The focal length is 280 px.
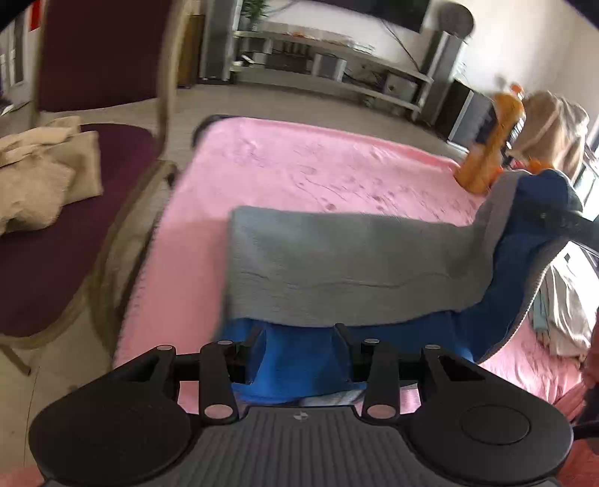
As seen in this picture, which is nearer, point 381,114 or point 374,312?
point 374,312

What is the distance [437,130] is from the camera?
6.849ft

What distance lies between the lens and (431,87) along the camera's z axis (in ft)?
6.045

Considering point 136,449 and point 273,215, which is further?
point 273,215

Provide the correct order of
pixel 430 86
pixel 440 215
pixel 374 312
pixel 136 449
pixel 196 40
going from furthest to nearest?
pixel 430 86, pixel 196 40, pixel 440 215, pixel 374 312, pixel 136 449

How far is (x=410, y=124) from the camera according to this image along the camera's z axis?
2.057 meters

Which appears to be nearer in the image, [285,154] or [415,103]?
[285,154]

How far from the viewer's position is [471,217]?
1.560ft

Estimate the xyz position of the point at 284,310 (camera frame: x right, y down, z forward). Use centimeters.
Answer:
(-1.4, 3.4, 20.6)

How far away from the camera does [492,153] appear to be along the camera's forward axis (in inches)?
18.42

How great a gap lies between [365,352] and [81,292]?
26.6 cm

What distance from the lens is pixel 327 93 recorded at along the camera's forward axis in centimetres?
205.0

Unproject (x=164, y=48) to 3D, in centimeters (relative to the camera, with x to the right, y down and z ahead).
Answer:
(-22.8, -35.5, 31.4)

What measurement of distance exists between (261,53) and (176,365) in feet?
7.811

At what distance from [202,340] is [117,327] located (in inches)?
4.44

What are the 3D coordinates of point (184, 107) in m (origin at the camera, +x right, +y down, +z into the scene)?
(-0.756, -0.998, 1.462)

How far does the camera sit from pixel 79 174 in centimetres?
20.9

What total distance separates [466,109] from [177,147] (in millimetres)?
2161

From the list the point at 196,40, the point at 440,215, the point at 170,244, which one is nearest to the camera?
the point at 170,244

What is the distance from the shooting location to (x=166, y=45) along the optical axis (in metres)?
0.312

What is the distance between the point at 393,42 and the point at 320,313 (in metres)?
2.523

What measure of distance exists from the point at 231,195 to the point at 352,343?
302 mm

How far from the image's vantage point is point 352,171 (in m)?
0.470
